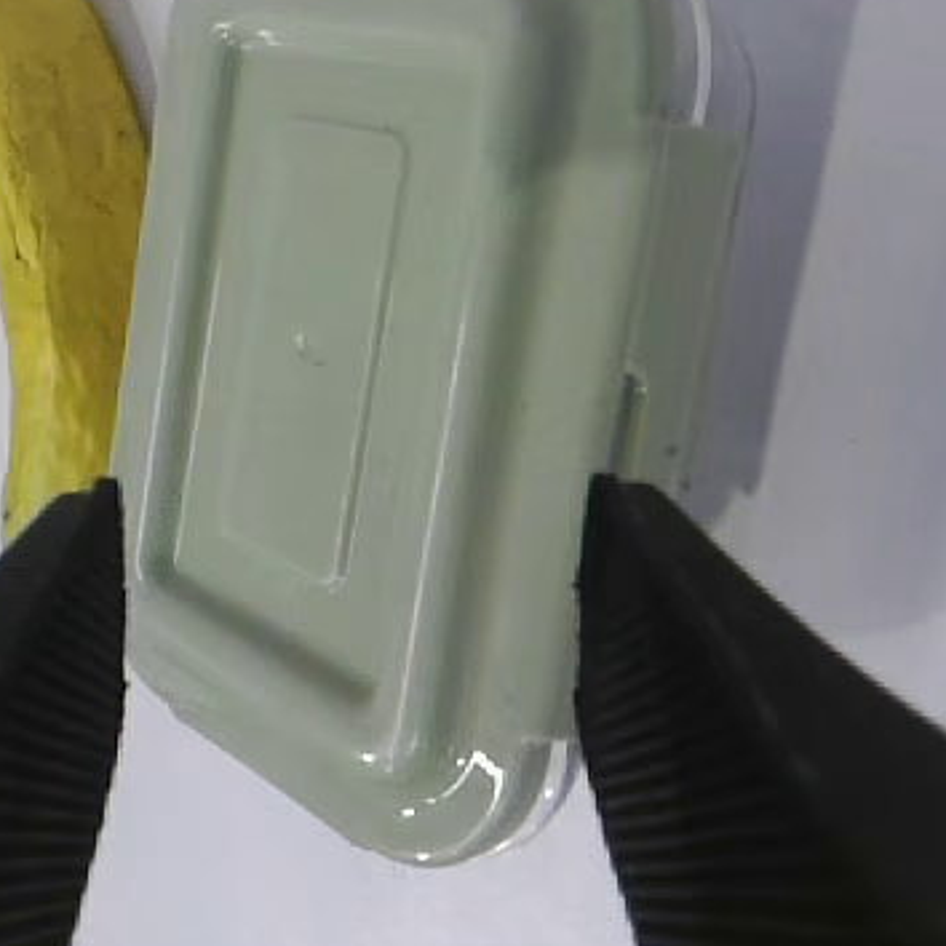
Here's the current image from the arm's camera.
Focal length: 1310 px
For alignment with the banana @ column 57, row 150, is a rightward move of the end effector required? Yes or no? no
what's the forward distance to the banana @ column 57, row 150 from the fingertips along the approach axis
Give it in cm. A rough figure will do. 20
